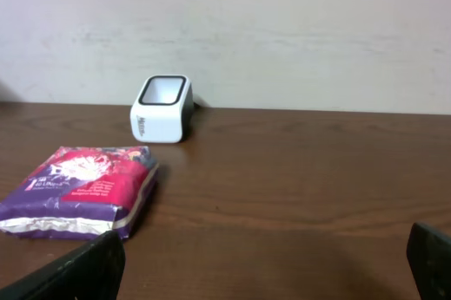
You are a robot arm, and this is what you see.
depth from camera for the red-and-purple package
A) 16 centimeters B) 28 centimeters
B
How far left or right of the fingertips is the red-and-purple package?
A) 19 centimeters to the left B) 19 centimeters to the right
A
